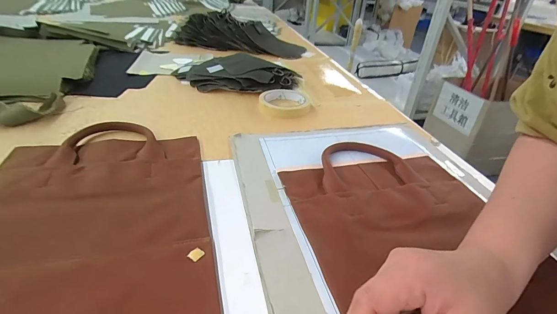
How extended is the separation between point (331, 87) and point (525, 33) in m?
2.097

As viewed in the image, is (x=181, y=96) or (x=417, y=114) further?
(x=417, y=114)

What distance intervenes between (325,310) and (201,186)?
200mm

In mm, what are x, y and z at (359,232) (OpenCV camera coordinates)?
(84, 78, 320)

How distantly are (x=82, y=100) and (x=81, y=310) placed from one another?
43.9 centimetres

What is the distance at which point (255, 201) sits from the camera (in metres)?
0.359

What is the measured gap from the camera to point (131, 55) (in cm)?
81.5

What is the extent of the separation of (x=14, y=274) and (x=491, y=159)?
2157 millimetres

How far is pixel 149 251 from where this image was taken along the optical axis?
283 mm

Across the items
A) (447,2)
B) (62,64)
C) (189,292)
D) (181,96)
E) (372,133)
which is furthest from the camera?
(447,2)

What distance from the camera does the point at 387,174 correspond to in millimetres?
414

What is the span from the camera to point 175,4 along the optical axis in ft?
4.492

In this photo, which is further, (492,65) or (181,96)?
(492,65)

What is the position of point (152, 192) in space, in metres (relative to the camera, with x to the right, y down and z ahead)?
(-0.145, 0.040, 0.353)

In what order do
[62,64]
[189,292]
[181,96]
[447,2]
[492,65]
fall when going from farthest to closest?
[492,65] > [447,2] > [62,64] > [181,96] > [189,292]

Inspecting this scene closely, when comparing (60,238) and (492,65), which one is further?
(492,65)

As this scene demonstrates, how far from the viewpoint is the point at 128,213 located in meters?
0.320

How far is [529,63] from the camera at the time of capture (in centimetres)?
209.4

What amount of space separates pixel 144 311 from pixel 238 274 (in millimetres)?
79

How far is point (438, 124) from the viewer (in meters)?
1.872

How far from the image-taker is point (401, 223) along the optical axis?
0.335 meters

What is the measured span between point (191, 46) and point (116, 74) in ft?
0.939

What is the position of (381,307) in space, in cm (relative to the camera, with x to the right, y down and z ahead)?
(6.5, 9.5, 19.4)
